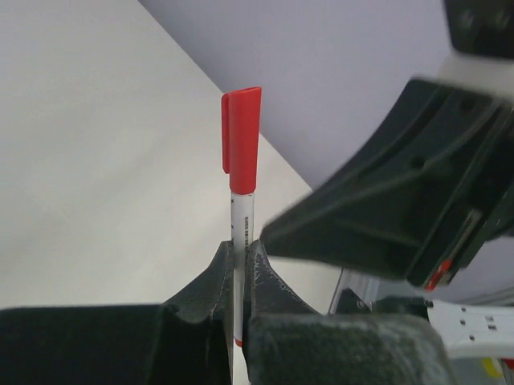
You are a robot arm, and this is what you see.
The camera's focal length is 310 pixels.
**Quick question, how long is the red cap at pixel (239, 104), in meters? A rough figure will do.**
0.04 m.

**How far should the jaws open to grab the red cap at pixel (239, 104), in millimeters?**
13 mm.

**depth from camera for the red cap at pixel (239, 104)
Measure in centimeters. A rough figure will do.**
11 cm.

